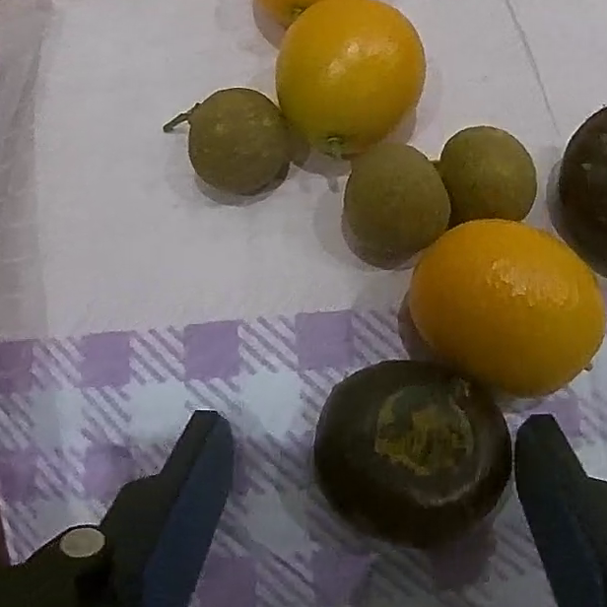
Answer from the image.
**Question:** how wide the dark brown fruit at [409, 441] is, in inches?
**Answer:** A gripper closing on the dark brown fruit at [409, 441] needs an opening of about 1.5 in.

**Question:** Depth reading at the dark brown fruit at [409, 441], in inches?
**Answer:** Seen from the camera, the dark brown fruit at [409, 441] lies at a depth of 4.2 in.

